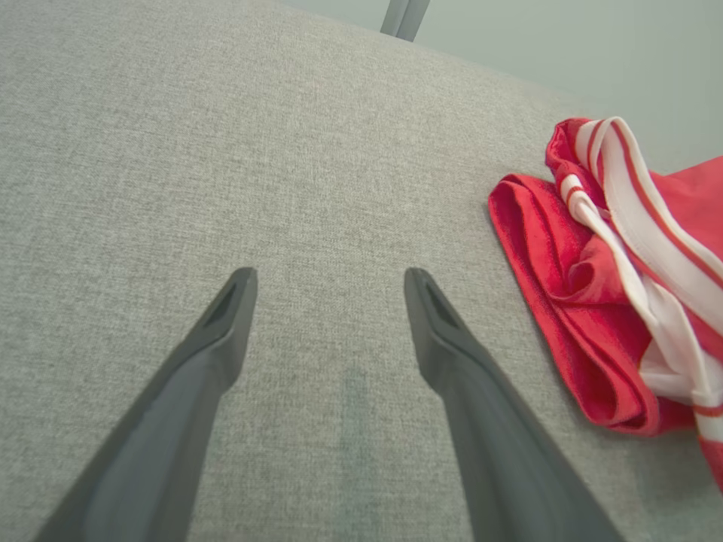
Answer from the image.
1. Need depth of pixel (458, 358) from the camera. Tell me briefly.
By my estimate, pixel (458, 358) is 8 cm from the camera.
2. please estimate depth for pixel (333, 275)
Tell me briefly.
Pixel (333, 275) sits 15 cm from the camera.
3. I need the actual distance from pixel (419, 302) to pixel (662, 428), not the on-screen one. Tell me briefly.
From pixel (419, 302) to pixel (662, 428) it is 15 cm.
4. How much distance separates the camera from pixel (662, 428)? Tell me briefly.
The depth at pixel (662, 428) is 17 cm.
